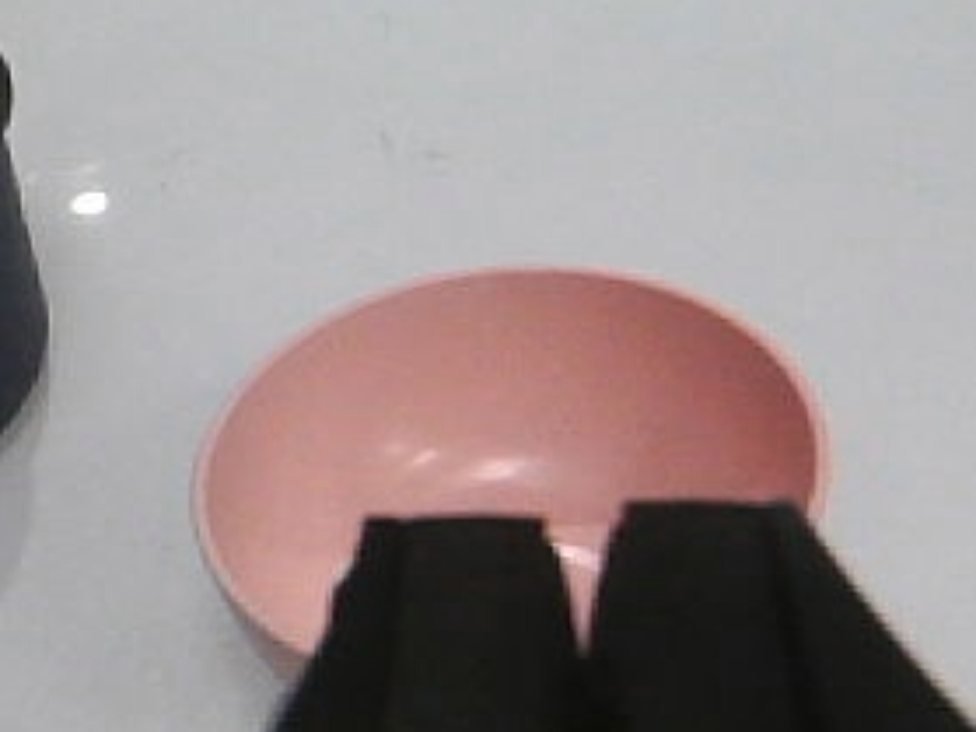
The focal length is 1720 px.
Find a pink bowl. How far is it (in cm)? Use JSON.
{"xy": [557, 394], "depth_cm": 42.4}
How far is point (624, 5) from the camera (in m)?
0.685
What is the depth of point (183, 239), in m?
0.550
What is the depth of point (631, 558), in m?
0.101
